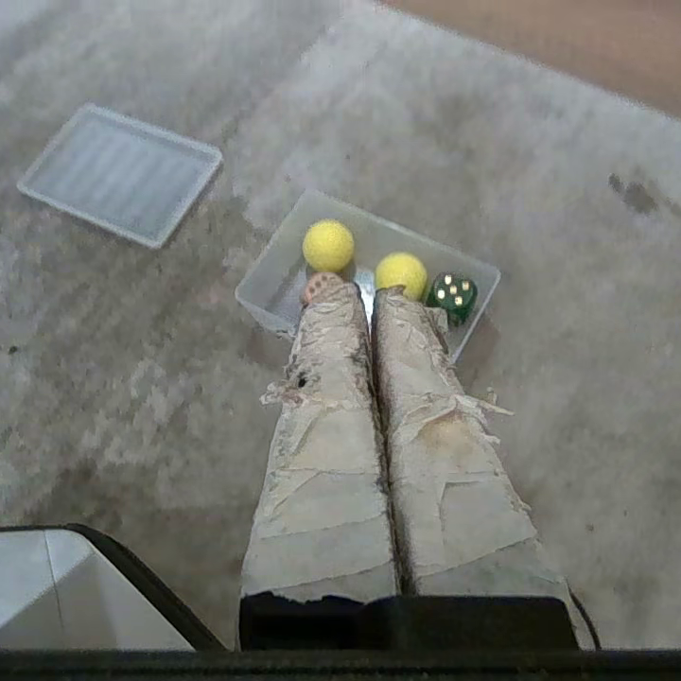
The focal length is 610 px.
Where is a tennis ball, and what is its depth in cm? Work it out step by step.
Pixel: (326, 239)
Edges: (303, 245), (353, 245)
Span in the image = 353 - 303 = 50 px
Physical span ≈ 6.5 cm
Distance = focal length × physical span / span in the image = 610 × 6.5 / 50 = 79.3 cm
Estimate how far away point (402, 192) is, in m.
0.858
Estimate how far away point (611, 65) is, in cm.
92.6
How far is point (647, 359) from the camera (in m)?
0.729
